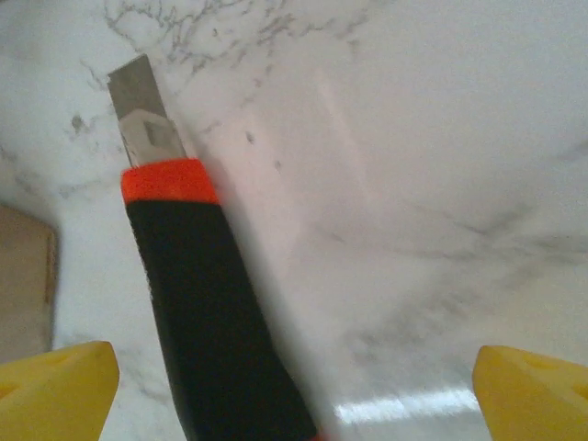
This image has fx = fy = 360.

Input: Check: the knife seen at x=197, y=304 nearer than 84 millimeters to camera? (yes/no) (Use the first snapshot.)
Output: no
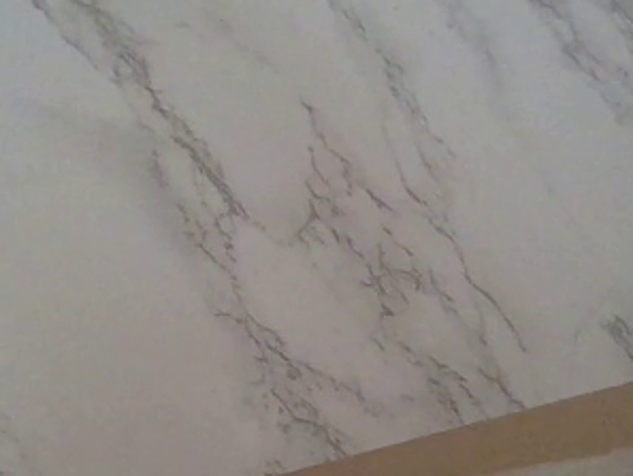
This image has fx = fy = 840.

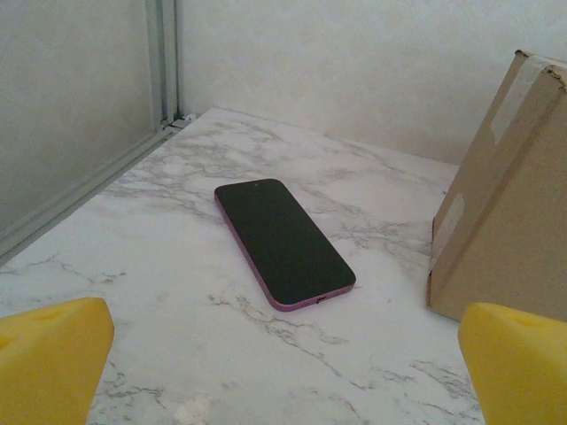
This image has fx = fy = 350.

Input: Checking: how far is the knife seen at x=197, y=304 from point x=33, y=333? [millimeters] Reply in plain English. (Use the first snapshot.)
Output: ~124 millimeters
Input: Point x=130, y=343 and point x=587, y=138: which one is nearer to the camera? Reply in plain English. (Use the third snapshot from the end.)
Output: Point x=587, y=138 sits closer.
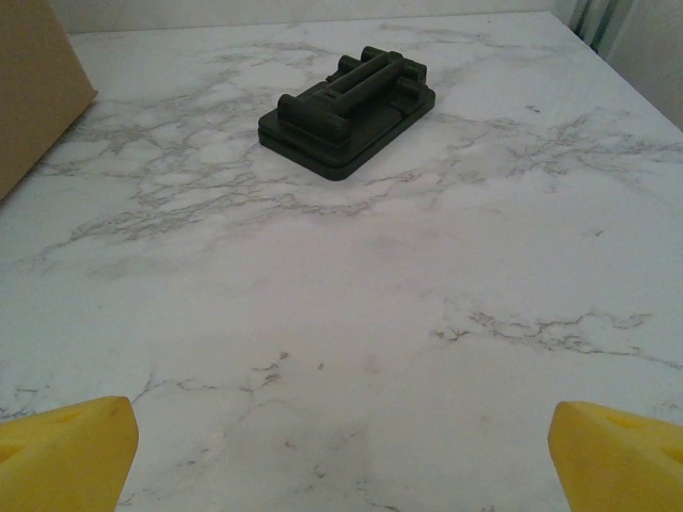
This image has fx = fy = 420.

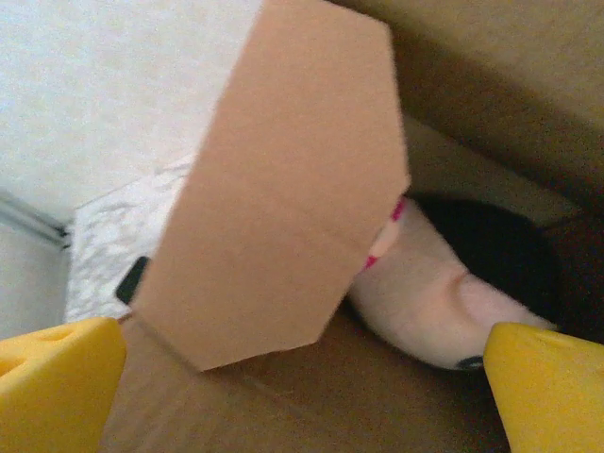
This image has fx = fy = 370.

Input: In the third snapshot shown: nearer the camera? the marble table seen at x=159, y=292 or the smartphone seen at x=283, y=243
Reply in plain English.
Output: Going with the marble table.
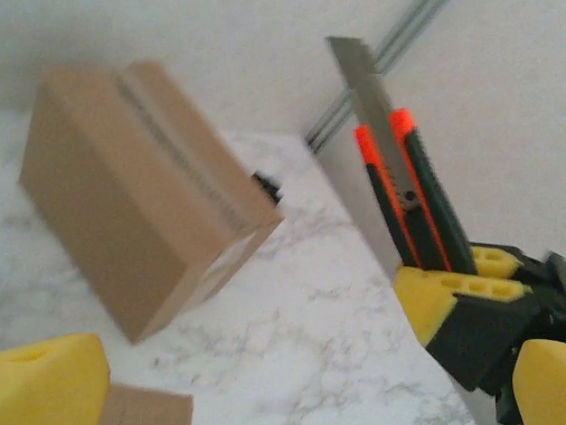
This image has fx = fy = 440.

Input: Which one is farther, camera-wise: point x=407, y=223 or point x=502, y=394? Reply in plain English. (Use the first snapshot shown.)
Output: Point x=407, y=223 is farther.
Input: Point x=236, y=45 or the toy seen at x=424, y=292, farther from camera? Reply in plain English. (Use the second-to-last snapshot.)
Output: The more distant is point x=236, y=45.
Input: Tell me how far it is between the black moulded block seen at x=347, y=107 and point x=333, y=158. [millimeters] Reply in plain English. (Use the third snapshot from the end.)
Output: About 37 millimeters.
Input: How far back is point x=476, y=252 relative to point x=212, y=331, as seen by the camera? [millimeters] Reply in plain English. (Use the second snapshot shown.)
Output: About 70 millimeters.
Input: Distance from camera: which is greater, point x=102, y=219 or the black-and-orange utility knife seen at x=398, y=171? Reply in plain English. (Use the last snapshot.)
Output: Point x=102, y=219.
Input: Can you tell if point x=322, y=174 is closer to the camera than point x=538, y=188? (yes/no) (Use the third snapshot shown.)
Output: no
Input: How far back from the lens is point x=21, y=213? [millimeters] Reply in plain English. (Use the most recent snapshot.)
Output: 491 millimeters or so.
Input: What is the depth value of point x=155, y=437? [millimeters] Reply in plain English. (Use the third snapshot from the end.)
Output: I'd estimate 153 millimeters.
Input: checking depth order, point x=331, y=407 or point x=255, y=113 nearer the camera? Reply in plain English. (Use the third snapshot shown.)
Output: Point x=331, y=407, I think.
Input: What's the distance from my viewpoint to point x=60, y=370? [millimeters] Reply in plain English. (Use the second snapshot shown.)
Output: About 222 millimeters from the camera.
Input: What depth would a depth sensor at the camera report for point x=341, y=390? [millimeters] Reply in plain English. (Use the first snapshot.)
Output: About 127 millimeters from the camera.
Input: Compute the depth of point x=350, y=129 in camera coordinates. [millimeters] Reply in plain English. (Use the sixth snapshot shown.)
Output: 893 millimeters, roughly.
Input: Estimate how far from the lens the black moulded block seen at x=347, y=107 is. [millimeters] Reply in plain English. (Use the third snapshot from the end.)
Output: 253 millimeters, roughly.
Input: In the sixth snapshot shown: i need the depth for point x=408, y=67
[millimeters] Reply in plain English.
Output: Roughly 790 millimeters from the viewpoint.
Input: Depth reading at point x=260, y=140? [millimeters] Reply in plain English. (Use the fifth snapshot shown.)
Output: I'd say 112 millimeters.
